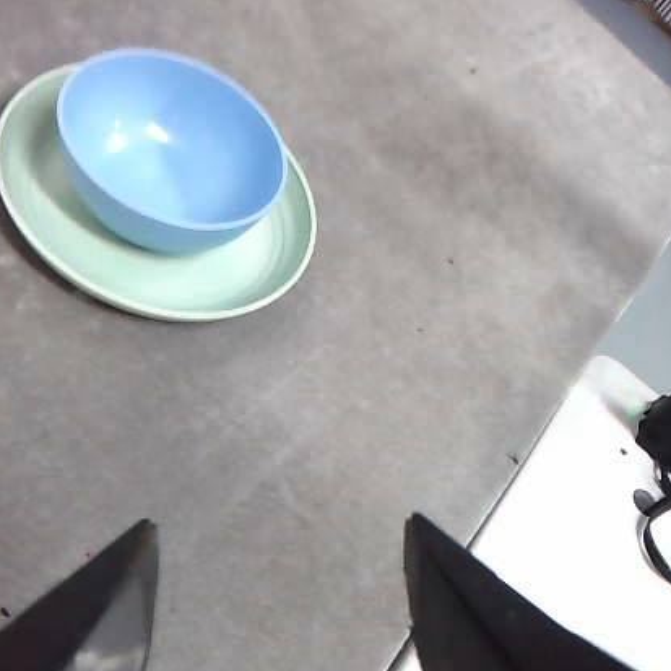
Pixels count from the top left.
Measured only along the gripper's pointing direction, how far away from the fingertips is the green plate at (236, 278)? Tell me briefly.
Roughly 34.9 centimeters.
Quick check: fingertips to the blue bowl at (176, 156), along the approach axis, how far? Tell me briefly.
It's 40.2 centimeters.
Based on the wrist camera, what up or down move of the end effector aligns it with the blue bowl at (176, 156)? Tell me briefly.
Target offset 2.7 centimeters up.
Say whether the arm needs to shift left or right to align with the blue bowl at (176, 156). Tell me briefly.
Going by the photo, left.
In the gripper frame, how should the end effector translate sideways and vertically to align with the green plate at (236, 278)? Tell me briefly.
You'd move 3.1 centimeters to the left and 4.2 centimeters down.
